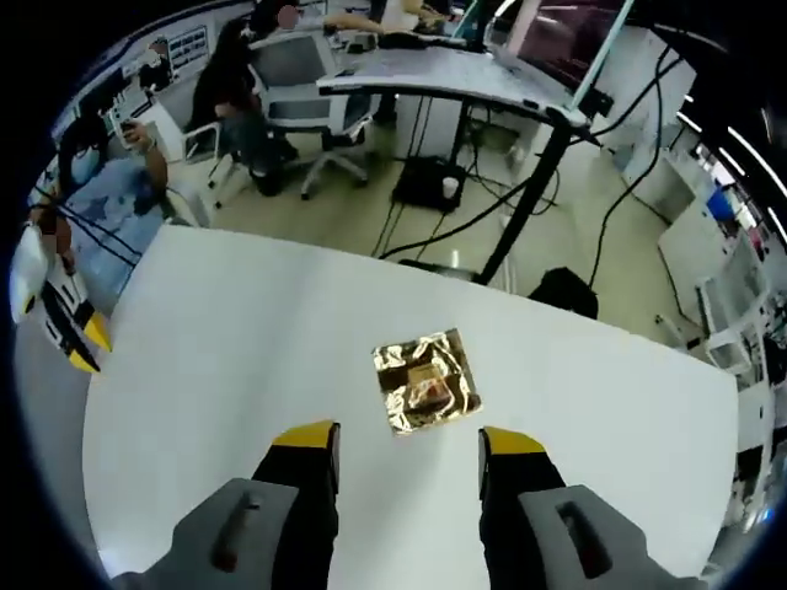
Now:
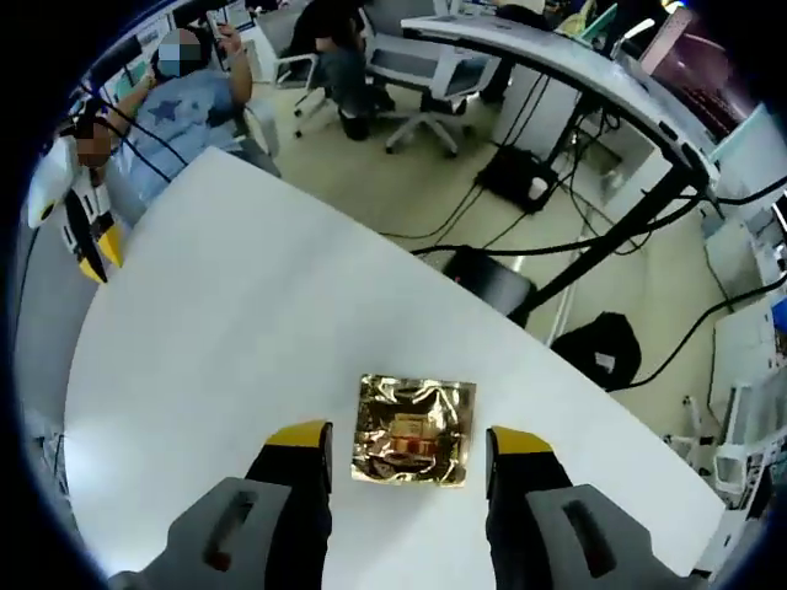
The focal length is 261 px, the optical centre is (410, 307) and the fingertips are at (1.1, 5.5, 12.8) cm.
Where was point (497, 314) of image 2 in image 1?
[460, 281]
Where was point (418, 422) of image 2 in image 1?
[427, 370]
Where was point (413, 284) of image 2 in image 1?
[382, 280]
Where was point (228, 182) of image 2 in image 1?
[191, 249]
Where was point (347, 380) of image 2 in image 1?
[361, 361]
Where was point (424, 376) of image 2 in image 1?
[417, 337]
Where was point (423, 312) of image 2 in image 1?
[400, 295]
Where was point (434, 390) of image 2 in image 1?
[428, 343]
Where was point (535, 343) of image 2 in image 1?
[500, 293]
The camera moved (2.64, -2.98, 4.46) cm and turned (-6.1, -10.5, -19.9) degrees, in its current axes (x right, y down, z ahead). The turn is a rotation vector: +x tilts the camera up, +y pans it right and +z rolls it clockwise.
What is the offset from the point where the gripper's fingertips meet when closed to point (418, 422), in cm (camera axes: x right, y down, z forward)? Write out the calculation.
Same point in image 1: (427, 370)
Lens distortion: too large to triangulate
Depth by eye ≈ 13.0 cm
Right of the camera ≈ 0.4 cm
Down from the camera ≈ 6.2 cm
From the fingertips = (right, down, depth) - fingertips = (0.4, 6.2, 13.0) - (1.1, 5.5, 12.8) = (-0.7, 0.7, 0.2) cm
Would closing now pinch that exact spot? yes
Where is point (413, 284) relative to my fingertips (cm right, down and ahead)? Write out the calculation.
Same point in image 1: (382, 280)
Lens distortion: small
With the camera's turn undone = (382, 280) rotated by (6.1, 10.5, 19.9) degrees = (445, 252)
Parallax in x = 445 - 413 = 32 px
Pixels from centre = 445 - 410 = 35 px
Depth = (focal length * move right - pixels from centre * move ahead) / parallax = (261 * 2.64 - 35 * 4.46) / 32 = (689.04 - 156.1) / 32 = 532.94 / 32 = 16.7 cm
Right of the camera = (x - centre x) * depth / focal length = (413 - 410) * 16.7 / 261 = 0.2 cm
Down from the camera = (y - centre y) * depth / focal length = (284 - 307) * 16.7 / 261 = -1.5 cm
From the fingertips = (right, down, depth) - fingertips = (0.2, -1.5, 16.7) - (1.1, 5.5, 12.8) = (-0.9, -7.0, 3.9) cm
Would closing now pinch that exact spot? no
